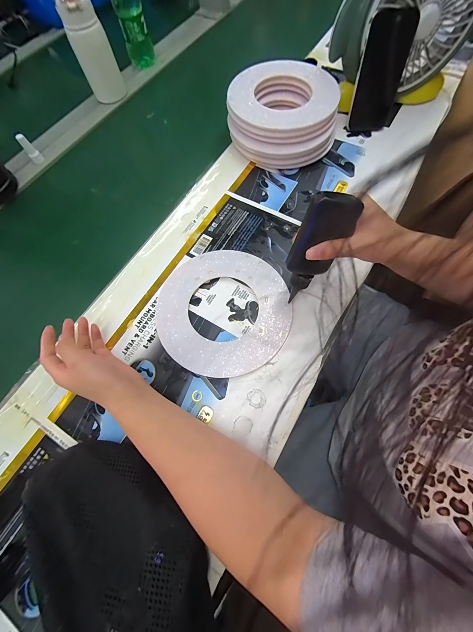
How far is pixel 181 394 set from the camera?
12.66 inches

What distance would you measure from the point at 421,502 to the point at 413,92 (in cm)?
69.3

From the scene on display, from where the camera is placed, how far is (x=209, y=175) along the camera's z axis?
1.495 feet

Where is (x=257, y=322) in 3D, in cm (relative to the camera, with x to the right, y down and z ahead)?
(2.9, 1.0, 34.7)

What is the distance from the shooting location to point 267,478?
25.3 centimetres

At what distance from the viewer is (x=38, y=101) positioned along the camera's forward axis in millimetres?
878

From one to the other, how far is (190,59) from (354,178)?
523 mm

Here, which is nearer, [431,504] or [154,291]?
[431,504]

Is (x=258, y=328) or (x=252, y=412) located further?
(x=258, y=328)

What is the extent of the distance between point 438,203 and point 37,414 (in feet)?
2.313

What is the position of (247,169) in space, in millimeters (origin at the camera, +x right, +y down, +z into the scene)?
(21, -282, 473)

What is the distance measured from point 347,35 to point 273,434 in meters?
0.669

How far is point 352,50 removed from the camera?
44.3 cm

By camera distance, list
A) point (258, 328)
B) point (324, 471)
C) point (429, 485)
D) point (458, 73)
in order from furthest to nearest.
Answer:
point (458, 73), point (324, 471), point (258, 328), point (429, 485)

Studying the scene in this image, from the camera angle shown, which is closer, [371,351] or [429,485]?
[429,485]

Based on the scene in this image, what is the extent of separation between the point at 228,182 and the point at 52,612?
570 mm

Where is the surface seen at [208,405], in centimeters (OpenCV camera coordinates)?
(-3.7, 11.5, 31.6)

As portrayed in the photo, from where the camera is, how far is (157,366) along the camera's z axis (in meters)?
0.340

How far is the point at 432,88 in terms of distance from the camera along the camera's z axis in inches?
19.29

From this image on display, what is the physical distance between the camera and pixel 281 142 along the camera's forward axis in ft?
1.377

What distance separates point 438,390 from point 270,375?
184mm

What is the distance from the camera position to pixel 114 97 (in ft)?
1.885

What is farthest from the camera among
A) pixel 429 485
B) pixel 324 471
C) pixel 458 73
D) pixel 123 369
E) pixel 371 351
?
pixel 458 73
